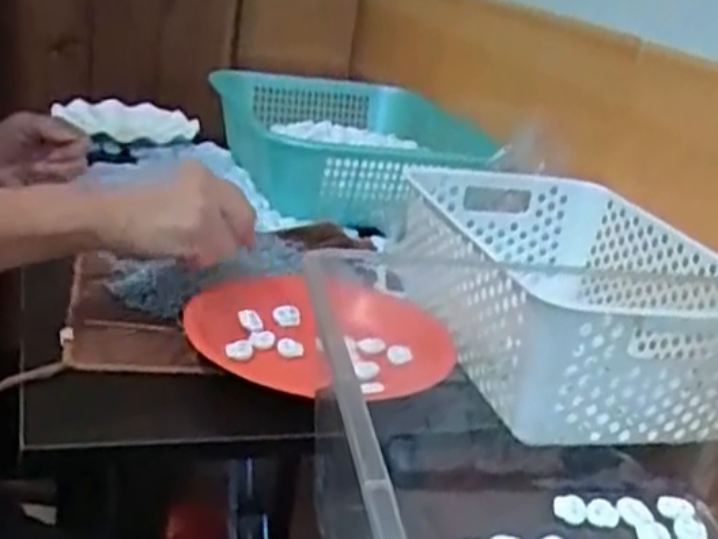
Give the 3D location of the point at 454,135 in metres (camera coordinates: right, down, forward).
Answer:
(0.135, -0.189, 1.303)

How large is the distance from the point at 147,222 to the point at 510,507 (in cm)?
32.0

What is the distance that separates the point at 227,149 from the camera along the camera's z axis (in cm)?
123.6

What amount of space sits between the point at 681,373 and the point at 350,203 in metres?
0.496

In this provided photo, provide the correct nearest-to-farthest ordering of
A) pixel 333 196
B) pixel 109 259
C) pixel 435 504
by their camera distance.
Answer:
1. pixel 435 504
2. pixel 109 259
3. pixel 333 196

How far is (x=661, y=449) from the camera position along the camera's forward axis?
2.134ft

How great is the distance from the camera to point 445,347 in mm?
765

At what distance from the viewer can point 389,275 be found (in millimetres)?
873

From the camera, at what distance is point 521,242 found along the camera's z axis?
2.951 ft

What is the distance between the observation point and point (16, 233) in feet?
2.019

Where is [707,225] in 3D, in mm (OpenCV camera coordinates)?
(321, -41, 847)

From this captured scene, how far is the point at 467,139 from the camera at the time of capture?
1304mm

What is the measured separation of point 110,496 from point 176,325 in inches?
8.41

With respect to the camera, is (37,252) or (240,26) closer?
(37,252)

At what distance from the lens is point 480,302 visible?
665mm

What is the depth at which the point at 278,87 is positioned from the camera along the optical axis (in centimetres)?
131.1

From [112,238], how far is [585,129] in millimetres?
530

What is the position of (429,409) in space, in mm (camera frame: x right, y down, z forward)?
(49, 98, 649)

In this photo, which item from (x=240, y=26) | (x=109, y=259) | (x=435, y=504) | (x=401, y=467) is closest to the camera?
(x=435, y=504)

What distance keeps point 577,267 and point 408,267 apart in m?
0.166

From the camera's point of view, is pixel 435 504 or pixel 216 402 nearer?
pixel 435 504

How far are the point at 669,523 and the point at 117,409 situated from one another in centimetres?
37.0

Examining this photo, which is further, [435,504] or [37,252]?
[37,252]
